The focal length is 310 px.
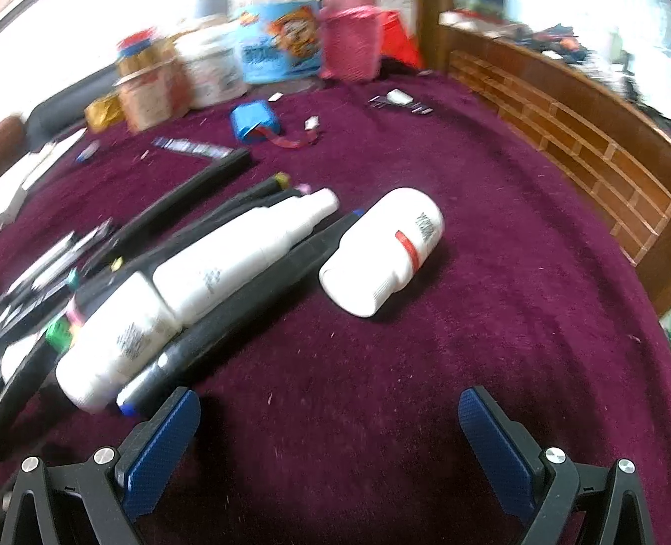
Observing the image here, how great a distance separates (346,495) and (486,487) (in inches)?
2.14

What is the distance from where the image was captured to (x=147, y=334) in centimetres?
10.3

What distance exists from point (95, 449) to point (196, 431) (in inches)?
2.22

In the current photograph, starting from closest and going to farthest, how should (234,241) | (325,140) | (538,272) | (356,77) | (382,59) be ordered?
(234,241), (538,272), (325,140), (356,77), (382,59)

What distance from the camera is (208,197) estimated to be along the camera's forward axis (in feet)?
0.642

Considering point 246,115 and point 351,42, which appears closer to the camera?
point 246,115

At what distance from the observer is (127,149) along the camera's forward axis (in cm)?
27.6

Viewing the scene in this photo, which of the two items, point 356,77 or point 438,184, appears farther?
point 356,77

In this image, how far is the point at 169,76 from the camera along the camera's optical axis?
273mm

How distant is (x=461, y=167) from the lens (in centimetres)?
21.6

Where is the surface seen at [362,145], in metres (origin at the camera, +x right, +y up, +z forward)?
(0.022, 0.103, 0.234)

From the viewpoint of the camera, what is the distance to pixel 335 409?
0.108 m

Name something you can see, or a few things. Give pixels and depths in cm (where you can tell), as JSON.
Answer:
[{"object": "wooden rail", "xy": [597, 151]}, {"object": "long white bottle", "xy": [245, 256], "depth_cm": 12.7}, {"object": "red band", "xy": [409, 249]}]

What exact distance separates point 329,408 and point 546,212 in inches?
7.72

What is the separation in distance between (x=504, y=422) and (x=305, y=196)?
0.457ft

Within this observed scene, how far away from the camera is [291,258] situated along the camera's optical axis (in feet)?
0.451

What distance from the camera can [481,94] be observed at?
2.790ft

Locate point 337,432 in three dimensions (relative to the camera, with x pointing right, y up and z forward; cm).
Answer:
(0.1, -5.9, 10.2)
